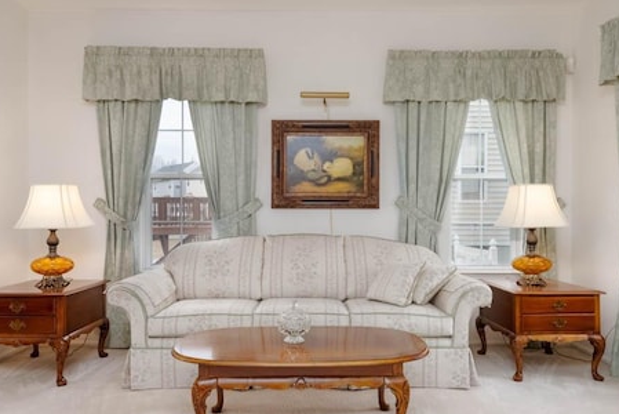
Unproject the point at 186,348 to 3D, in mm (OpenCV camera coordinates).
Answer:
(-598, 689, 2394)

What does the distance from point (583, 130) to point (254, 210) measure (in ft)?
9.21

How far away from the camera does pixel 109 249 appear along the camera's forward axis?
4118 millimetres

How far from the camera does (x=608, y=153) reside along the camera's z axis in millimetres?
3785

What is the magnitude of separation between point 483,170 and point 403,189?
749 mm

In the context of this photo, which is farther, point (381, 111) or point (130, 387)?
point (381, 111)

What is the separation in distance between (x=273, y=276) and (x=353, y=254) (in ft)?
2.15

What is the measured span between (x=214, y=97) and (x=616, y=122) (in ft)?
10.0

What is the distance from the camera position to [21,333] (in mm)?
3269

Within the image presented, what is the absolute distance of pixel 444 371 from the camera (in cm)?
316

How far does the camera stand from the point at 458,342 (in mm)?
3176

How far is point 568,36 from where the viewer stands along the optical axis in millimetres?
4268

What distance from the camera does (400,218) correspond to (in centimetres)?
422

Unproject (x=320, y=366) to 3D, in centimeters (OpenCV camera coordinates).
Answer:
(5, 72, 222)

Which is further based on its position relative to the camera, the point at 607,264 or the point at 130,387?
the point at 607,264

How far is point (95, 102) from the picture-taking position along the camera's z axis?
4171 mm

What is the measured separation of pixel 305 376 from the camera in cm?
232

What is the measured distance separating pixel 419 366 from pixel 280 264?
1299mm

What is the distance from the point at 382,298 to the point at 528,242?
3.98 ft

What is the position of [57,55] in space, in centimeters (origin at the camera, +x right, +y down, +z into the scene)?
(-215, -129, 423)
